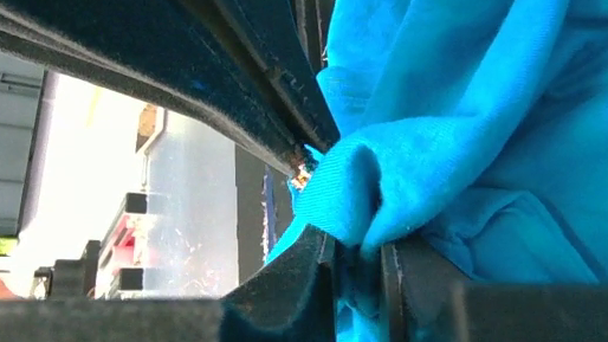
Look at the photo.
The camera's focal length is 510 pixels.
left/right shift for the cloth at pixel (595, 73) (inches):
right: 2.5
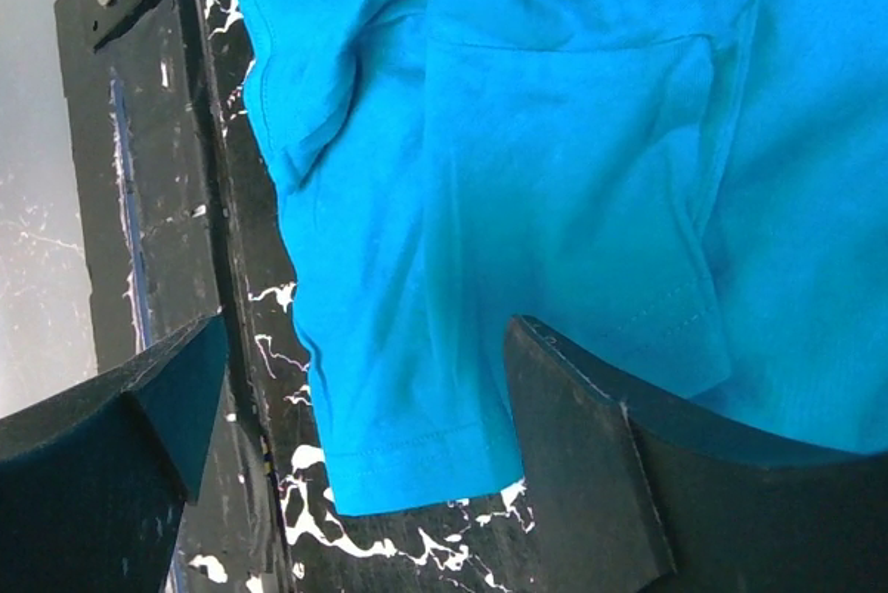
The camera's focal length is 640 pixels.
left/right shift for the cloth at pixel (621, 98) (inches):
right: 2.6
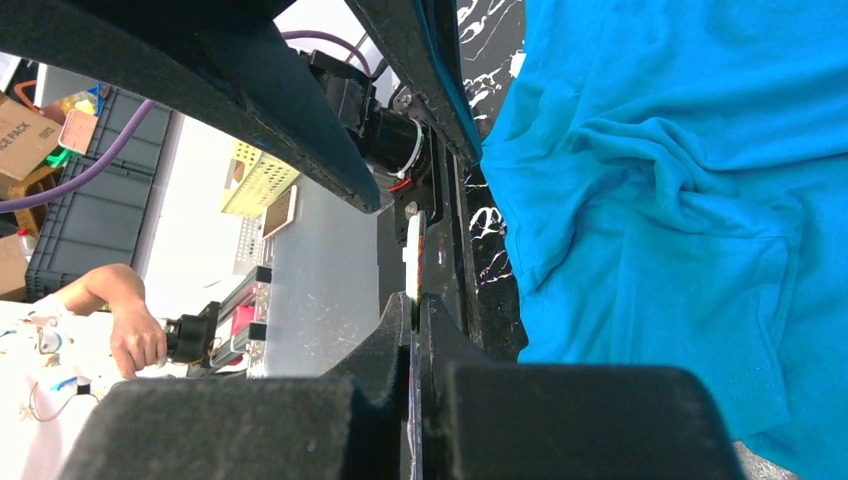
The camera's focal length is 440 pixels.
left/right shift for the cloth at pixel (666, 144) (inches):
right: 4.6
